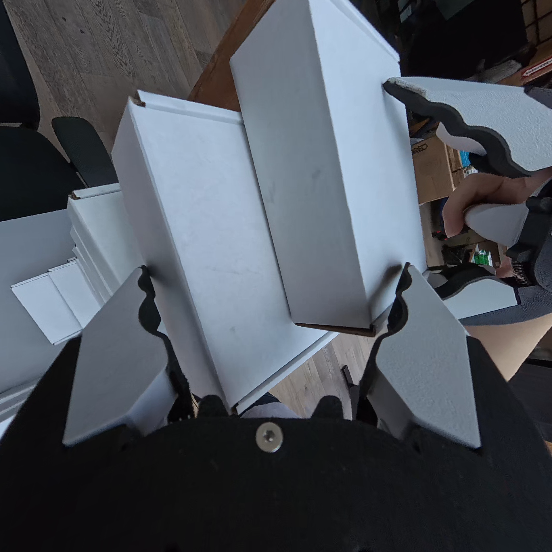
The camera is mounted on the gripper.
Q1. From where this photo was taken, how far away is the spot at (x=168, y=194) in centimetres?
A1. about 10.5 cm

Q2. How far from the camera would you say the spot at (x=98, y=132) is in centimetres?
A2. about 127.6 cm

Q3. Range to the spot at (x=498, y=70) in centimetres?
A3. about 403.9 cm

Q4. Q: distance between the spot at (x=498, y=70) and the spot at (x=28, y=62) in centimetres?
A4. about 639.1 cm

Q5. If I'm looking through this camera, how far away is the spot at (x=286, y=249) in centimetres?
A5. about 13.5 cm

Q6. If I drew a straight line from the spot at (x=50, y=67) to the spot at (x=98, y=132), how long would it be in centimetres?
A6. about 32.3 cm

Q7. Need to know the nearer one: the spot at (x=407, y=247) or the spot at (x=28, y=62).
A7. the spot at (x=407, y=247)

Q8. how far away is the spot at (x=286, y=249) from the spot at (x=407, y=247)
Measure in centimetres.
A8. about 8.0 cm

